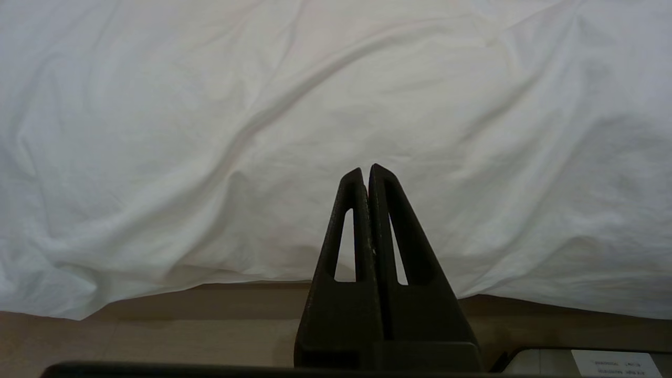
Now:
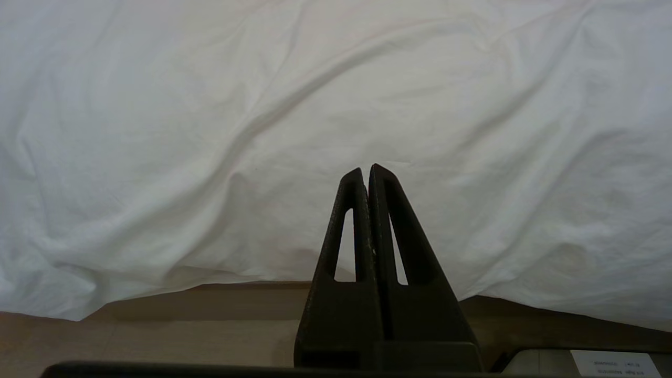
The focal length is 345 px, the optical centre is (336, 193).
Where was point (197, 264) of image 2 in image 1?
[198, 263]
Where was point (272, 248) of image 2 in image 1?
[274, 246]
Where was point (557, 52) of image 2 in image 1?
[558, 44]
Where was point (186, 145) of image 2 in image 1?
[186, 143]
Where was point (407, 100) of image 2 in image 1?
[407, 94]
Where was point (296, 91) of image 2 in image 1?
[296, 87]
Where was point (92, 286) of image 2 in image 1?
[93, 286]
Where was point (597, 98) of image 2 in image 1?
[599, 90]
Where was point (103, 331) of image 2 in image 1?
[106, 332]
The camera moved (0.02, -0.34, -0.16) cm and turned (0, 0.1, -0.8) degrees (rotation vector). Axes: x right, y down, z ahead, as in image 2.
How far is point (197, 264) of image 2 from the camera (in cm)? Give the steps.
In image 1: (198, 263)
Lens distortion: small
Without the rotation = (198, 263) rotated by (0, -0.1, 0.8) degrees = (196, 261)
Parallax in y = 261 - 264 = -3 px, too small to triangulate
Depth ≈ 34.6 cm
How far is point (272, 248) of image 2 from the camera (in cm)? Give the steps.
In image 1: (274, 246)
Lens distortion: small
Without the rotation = (274, 246) rotated by (0, -0.1, 0.8) degrees = (273, 245)
Parallax in y = 245 - 248 = -3 px, too small to triangulate
Depth ≈ 34.6 cm
